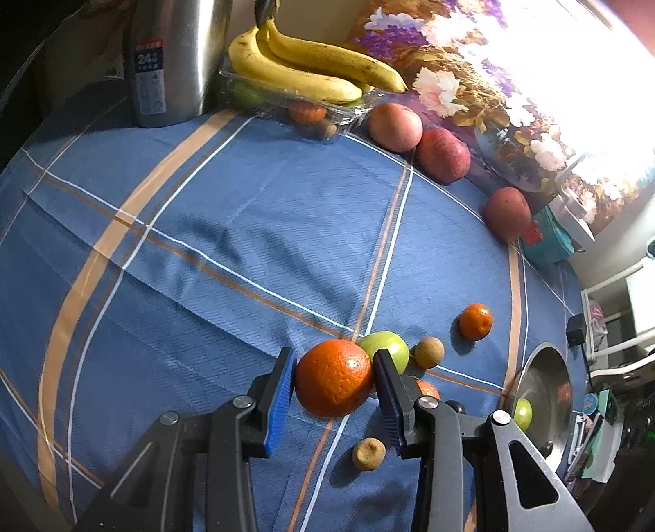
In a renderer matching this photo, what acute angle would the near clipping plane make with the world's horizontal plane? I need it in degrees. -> 30
